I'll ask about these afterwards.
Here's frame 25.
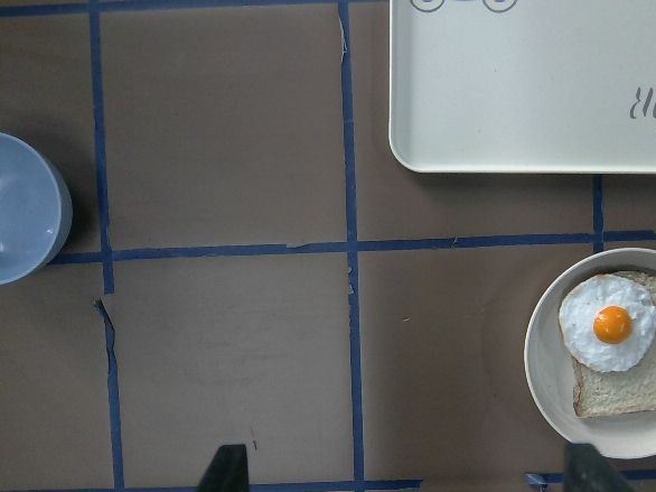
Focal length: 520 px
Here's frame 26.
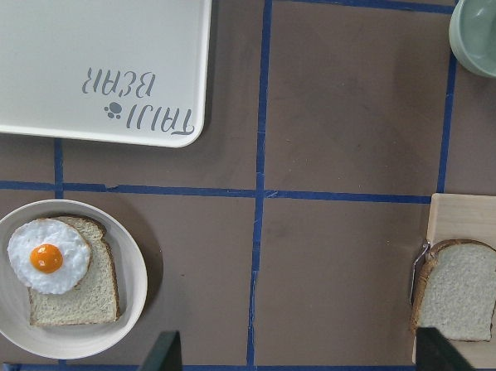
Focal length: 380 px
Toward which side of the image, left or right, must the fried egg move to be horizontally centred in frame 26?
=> right
